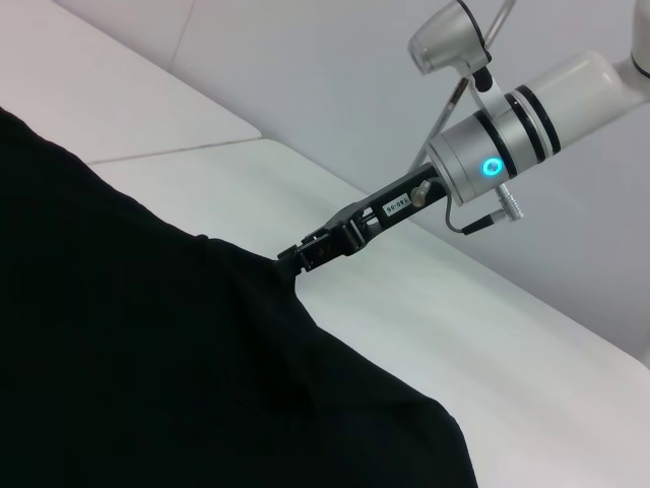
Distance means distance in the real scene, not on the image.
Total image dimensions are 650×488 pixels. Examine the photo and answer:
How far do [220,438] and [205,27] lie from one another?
2.283 feet

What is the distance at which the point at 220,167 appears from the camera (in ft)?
2.236

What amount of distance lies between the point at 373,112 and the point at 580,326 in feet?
1.252

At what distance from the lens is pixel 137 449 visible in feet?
0.980

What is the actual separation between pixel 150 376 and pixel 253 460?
0.239 ft

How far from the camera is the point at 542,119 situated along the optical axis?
0.432 meters

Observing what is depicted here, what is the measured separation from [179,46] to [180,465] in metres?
0.728

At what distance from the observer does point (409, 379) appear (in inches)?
18.78

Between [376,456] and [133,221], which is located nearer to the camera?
[376,456]

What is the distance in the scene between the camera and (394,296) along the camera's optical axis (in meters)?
0.600

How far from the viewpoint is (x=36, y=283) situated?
1.203ft

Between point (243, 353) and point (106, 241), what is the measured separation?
0.129m

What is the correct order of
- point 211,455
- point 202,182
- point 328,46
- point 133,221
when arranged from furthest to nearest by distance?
point 328,46 → point 202,182 → point 133,221 → point 211,455

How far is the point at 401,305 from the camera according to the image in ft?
1.932

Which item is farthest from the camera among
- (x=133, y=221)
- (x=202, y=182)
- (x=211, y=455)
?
(x=202, y=182)

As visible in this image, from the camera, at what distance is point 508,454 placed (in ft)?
1.474

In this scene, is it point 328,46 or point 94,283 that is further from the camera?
point 328,46

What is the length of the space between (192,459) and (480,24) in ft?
2.132

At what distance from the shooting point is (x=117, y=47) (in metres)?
0.877

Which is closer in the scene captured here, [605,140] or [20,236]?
[20,236]

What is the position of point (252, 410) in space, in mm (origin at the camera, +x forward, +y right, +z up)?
(358, -38, -94)

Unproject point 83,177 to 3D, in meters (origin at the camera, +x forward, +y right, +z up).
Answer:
(0.497, -0.187, 0.056)

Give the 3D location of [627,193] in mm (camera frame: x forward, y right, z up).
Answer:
(750, 370, 65)
